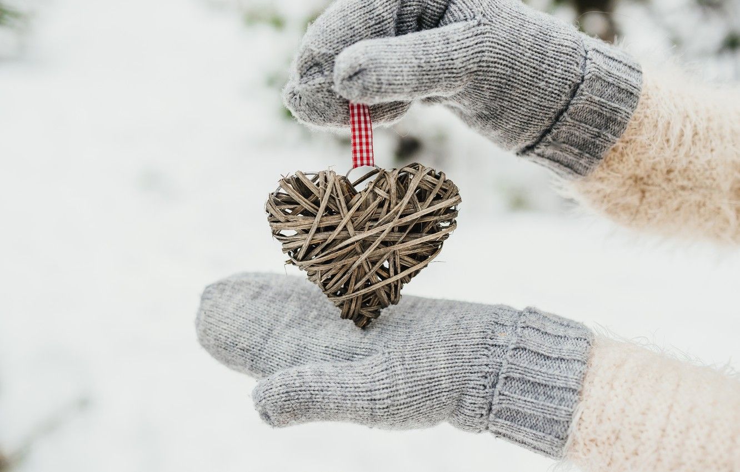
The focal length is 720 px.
(1) Is the woven wicker heart at pixel [364, 231]'s width bigger than 53 millimetres? Write 1 for yes and 0 for no.
Solution: 1
(2) How long is the gray knitted mitten at pixel [398, 360] please? [mm]
Solution: Maybe 243 millimetres.
(3) The red checkered ribbon at pixel [361, 135] width? [mm]
Solution: Around 12 millimetres across.
